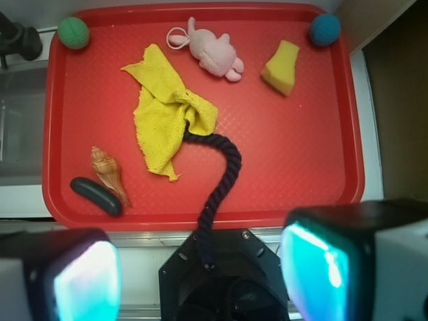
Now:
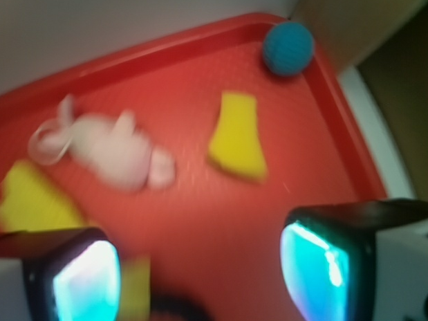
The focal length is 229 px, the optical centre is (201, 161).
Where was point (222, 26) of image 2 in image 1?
[290, 7]
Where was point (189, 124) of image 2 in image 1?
[255, 56]
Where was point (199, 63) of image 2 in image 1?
[270, 24]
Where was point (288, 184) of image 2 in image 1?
[302, 106]
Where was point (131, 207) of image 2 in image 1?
[209, 90]
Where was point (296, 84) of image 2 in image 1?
[323, 53]
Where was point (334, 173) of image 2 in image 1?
[331, 109]
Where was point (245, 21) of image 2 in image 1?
[304, 8]
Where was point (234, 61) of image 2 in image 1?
[291, 29]
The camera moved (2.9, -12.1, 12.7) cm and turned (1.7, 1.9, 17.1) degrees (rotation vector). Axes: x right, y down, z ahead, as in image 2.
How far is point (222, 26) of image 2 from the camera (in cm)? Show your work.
Match in image 1: (290, 7)
Lens distortion: too large to triangulate
Depth by eye: about 19.2 cm
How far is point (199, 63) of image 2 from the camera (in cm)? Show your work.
Match in image 1: (270, 24)
Lens distortion: too large to triangulate
Depth by eye: about 20.2 cm
